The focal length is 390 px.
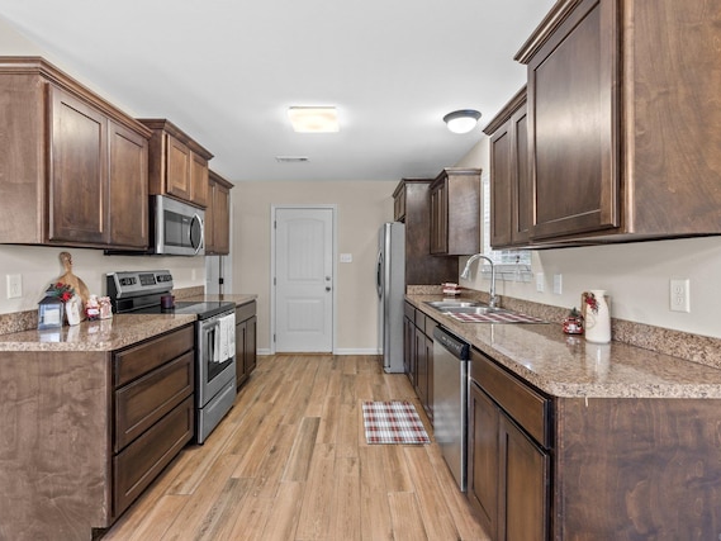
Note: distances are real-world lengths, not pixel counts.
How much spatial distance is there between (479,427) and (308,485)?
1051mm

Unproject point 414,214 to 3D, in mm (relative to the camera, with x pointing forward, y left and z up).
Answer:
(4415, -616, 636)

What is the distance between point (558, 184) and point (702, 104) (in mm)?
458

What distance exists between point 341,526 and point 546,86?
216 cm

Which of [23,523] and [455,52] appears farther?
[455,52]

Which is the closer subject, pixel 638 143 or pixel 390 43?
pixel 638 143

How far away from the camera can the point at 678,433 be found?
110 centimetres

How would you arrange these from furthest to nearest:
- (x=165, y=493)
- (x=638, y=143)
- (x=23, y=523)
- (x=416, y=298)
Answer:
(x=416, y=298) > (x=165, y=493) > (x=23, y=523) > (x=638, y=143)

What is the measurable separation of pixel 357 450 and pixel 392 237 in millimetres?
2433

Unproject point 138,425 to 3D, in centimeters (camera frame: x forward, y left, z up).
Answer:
(191, 111, -77)

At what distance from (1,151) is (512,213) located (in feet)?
8.20

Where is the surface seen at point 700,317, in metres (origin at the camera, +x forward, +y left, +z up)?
(1.37, -1.18, -0.16)

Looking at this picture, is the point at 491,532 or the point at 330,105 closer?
the point at 491,532

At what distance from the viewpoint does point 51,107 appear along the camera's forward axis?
1751 millimetres

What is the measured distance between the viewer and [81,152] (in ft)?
6.47

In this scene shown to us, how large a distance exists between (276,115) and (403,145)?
129 centimetres

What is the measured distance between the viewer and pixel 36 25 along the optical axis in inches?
75.4

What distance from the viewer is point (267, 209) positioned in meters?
5.28

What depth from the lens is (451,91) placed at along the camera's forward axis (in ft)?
8.70

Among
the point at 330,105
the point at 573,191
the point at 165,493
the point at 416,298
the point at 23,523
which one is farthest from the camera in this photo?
the point at 416,298

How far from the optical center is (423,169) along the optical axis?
4664 millimetres

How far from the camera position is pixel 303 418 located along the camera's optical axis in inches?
122

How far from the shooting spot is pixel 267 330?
527 centimetres
